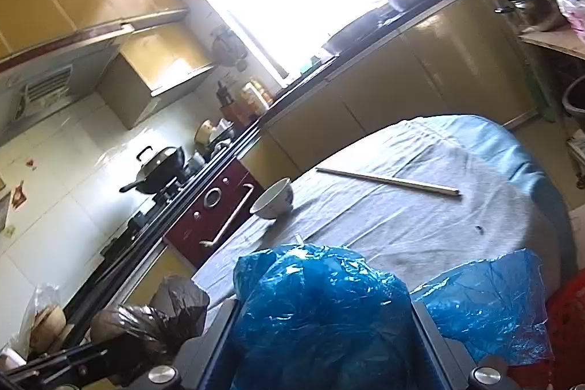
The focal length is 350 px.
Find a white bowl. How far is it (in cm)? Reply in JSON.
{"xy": [274, 203], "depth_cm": 77.3}
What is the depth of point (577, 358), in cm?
26.5
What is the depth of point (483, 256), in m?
0.30
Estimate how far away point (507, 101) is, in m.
1.44
